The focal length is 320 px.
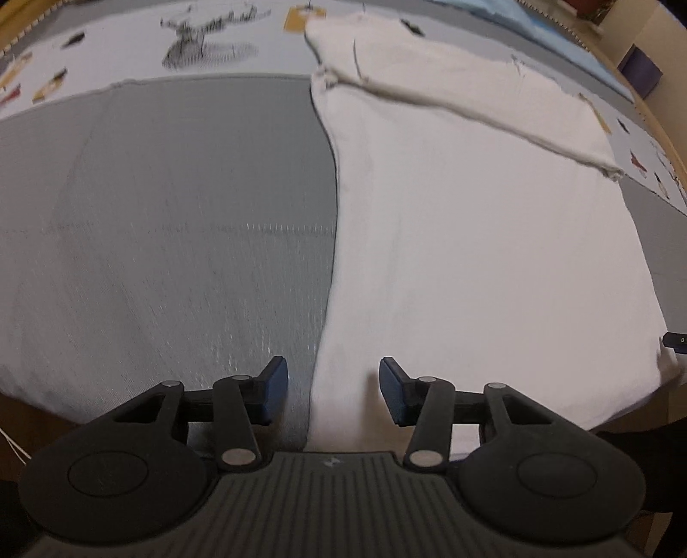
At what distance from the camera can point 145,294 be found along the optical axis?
19.2 cm

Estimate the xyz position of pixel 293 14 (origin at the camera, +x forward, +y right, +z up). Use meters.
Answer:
(0.359, -0.065, 0.423)

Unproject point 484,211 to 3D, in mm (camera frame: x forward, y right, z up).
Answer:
(260, 134, 68)

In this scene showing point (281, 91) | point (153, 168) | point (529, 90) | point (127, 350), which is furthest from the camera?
point (529, 90)

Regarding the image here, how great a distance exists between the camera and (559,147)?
0.325m

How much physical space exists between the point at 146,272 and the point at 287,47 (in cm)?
31.9

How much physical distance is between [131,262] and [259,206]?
0.104 meters

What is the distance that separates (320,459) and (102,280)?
21.5cm

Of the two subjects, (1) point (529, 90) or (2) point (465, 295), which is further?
(1) point (529, 90)

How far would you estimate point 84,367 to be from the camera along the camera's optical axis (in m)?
0.167

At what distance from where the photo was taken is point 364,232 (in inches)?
9.14

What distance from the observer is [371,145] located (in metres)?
0.264

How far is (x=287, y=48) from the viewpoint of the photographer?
313mm

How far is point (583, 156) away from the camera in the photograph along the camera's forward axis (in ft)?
1.112

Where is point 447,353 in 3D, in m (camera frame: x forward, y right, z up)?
(0.211, 0.078, -0.046)

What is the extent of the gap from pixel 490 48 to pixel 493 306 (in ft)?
1.786

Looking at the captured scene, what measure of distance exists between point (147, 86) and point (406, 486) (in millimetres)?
406

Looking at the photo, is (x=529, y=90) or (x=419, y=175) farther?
(x=529, y=90)

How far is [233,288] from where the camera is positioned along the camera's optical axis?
20.3cm

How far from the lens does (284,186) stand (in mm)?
237

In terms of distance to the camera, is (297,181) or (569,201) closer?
(297,181)

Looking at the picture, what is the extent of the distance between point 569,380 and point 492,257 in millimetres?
133

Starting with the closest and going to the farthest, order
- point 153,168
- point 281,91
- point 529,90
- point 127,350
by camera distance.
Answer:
1. point 127,350
2. point 153,168
3. point 281,91
4. point 529,90
